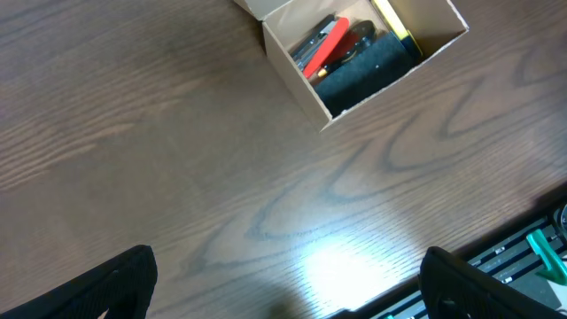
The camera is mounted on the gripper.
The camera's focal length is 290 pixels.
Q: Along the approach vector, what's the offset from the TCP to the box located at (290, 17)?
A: Around 31.7 cm to go.
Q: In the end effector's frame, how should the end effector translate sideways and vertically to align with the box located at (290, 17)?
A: The gripper should go 0.5 cm to the right and 7.4 cm up.
